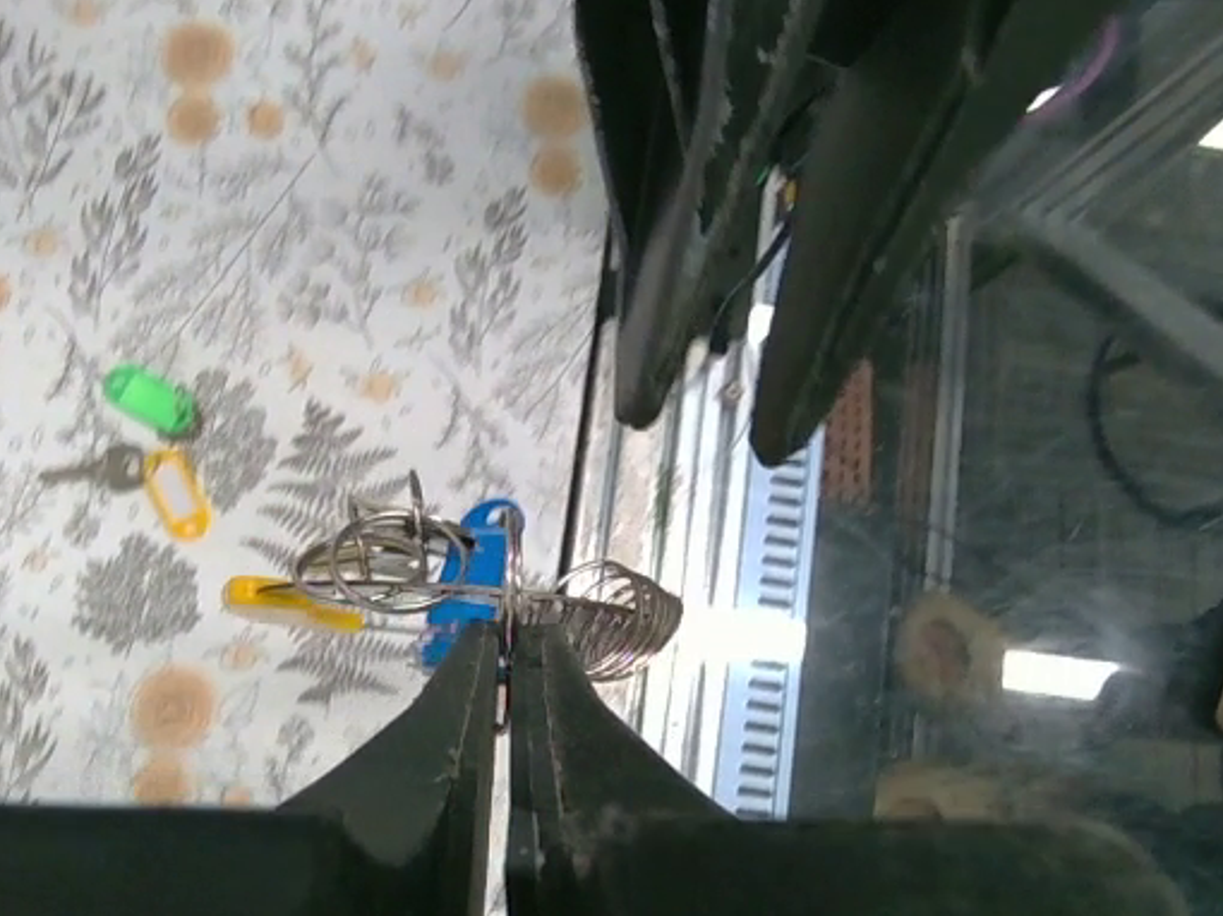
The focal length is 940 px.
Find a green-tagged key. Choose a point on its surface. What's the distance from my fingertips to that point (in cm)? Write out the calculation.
Where the fingertips would meet: pixel (500, 638), depth ≈ 14.9 cm
Green-tagged key: pixel (142, 394), depth ≈ 47.9 cm
Ahead = object depth - fingertip depth = 47.9 - 14.9 = 33.0 cm
Right of the fingertips ≈ -19.3 cm
Down from the fingertips ≈ -8.4 cm
Distance = √(ahead² + right² + down²) = √(33.0² + (-19.3)² + (-8.4)²) = 39.1 cm
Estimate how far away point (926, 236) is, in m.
0.116
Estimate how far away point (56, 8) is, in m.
0.515
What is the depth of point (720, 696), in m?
0.485
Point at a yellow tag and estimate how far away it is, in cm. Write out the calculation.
Position in the image: (173, 490)
Edges: (157, 450), (196, 538)
Size in the image = √((196 - 157)² + (538 - 450)²) = 96 px
Physical size ≈ 5.0 cm
Distance from the camera = focal length · physical size / size in the image = 940 · 5.0 / 96 = 49.0 cm
